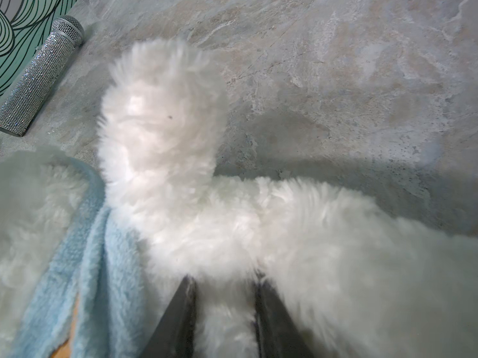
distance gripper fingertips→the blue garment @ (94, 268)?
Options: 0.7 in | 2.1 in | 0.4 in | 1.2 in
2.1 in
